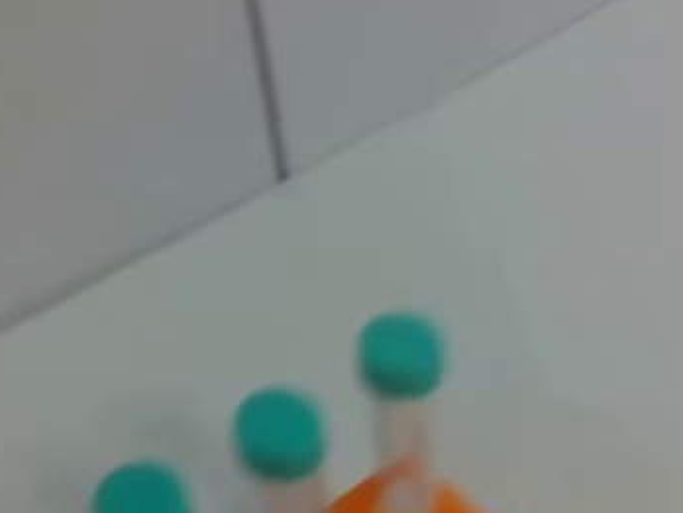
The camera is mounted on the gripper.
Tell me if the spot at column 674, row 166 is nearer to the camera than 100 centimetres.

Yes.

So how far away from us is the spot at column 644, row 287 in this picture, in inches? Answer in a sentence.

The estimated depth of the spot at column 644, row 287 from the camera is 20.9 inches.

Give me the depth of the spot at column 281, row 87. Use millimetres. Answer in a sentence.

The spot at column 281, row 87 appears at a camera distance of 551 millimetres.

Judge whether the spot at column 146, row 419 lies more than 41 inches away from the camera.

No.

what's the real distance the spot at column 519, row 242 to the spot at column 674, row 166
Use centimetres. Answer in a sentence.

The Euclidean distance from the spot at column 519, row 242 to the spot at column 674, row 166 measures 10.2 centimetres.

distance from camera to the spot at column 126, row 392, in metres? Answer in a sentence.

Measured from the camera, the spot at column 126, row 392 is 0.468 metres away.

